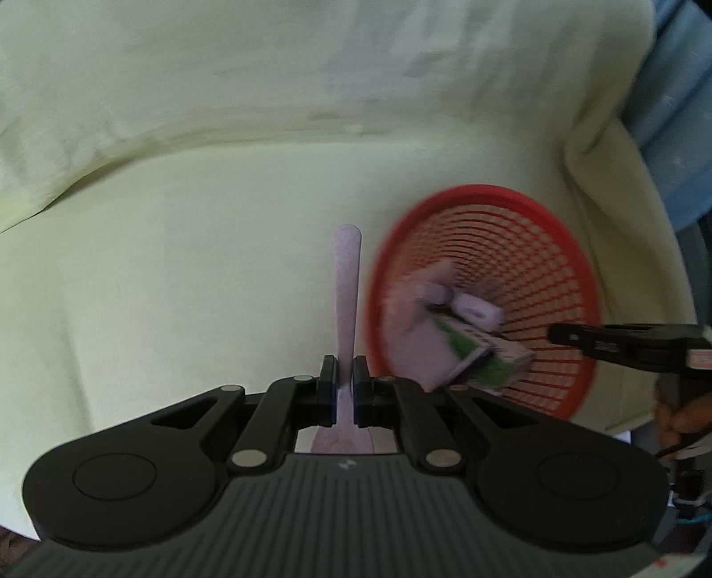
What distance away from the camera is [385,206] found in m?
0.437

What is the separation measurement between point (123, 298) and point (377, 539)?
17.28 inches

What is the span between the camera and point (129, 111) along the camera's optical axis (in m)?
0.263

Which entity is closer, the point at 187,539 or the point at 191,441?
the point at 187,539

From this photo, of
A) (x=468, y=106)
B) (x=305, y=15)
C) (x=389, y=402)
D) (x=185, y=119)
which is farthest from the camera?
(x=468, y=106)

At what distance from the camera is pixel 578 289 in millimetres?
261

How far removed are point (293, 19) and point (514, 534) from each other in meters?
0.344

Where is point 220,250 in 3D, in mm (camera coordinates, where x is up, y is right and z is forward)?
(57, -167, 391)

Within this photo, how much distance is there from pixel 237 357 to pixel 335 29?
36.7 cm

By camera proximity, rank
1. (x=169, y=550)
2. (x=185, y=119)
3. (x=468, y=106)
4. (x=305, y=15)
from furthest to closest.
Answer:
1. (x=468, y=106)
2. (x=185, y=119)
3. (x=305, y=15)
4. (x=169, y=550)

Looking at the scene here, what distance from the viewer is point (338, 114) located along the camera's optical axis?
38.9cm

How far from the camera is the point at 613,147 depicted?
16.42 inches

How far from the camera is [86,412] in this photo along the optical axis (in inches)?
12.62

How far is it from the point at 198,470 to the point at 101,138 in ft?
1.379

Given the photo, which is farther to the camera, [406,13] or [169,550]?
[406,13]

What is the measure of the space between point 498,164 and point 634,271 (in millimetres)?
300

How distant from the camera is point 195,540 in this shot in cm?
3.8

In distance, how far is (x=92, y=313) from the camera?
34.6 cm

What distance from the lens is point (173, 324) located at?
0.364 m

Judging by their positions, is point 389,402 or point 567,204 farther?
point 567,204

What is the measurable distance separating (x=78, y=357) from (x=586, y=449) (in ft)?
1.680

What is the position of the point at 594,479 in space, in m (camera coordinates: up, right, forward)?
(-0.037, 0.049, 0.047)

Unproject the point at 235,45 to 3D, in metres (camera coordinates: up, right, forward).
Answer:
(0.234, -0.111, 0.230)
